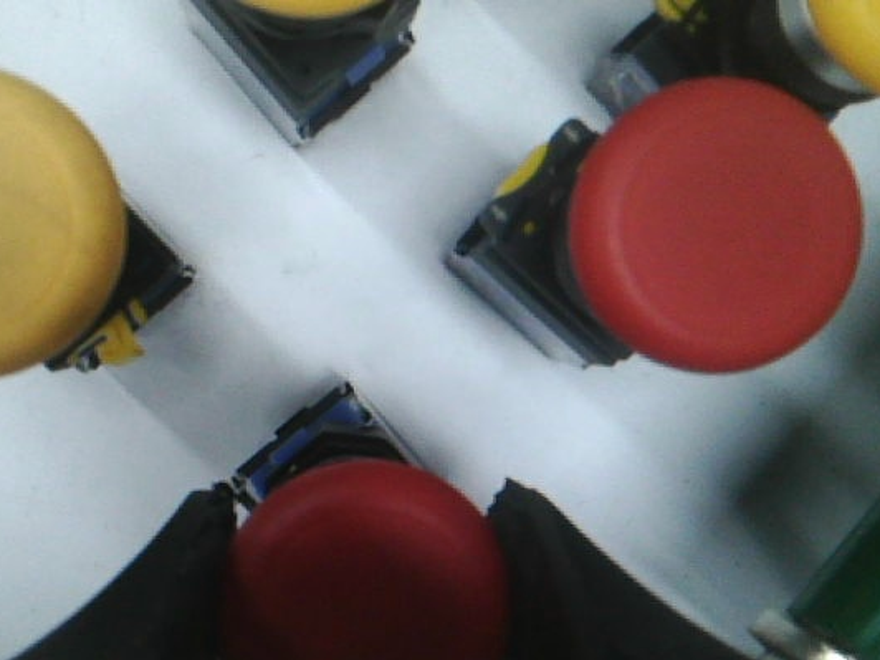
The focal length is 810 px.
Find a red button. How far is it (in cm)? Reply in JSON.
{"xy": [717, 210], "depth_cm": 10.2}
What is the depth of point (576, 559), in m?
0.10
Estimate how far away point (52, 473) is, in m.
0.17
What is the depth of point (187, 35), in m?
0.17
